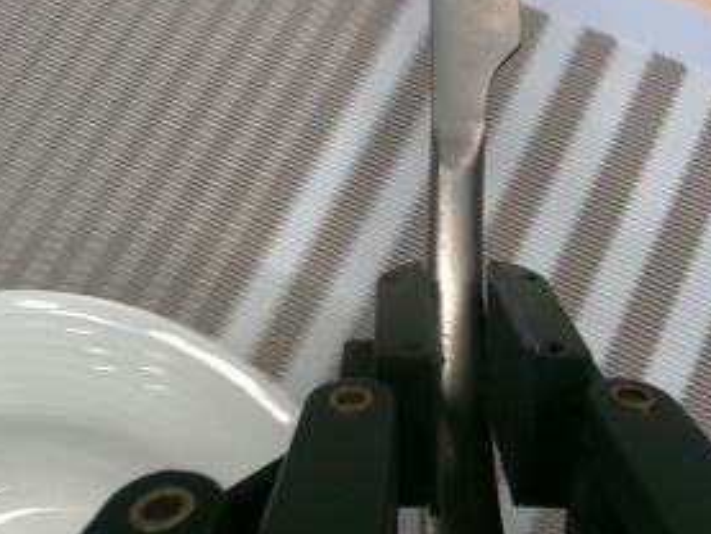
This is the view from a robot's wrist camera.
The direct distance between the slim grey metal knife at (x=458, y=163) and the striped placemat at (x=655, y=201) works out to 3.1 in.
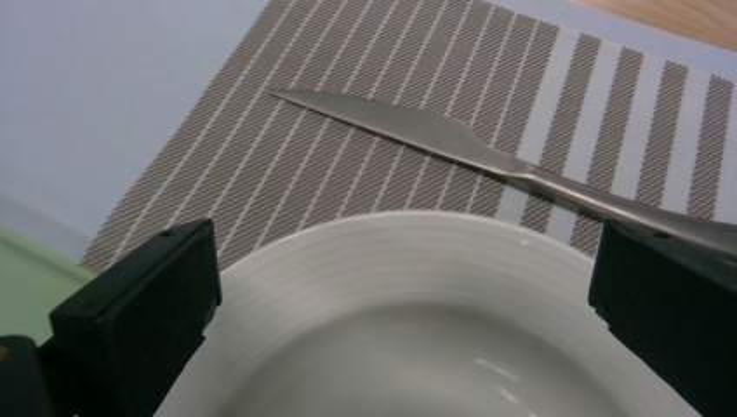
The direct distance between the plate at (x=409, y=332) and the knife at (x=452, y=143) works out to 3.6 in.
